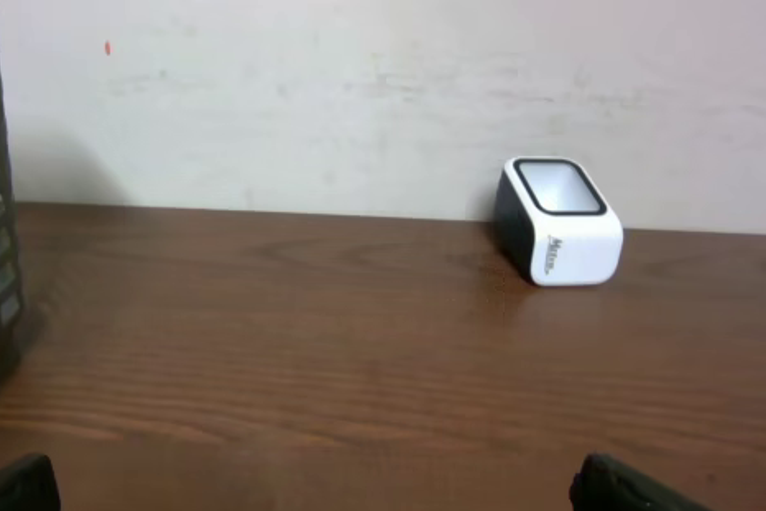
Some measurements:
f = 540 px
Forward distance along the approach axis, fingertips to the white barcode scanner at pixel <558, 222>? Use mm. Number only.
384
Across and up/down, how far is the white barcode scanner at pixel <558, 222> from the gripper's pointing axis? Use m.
right: 0.219, then down: 0.077
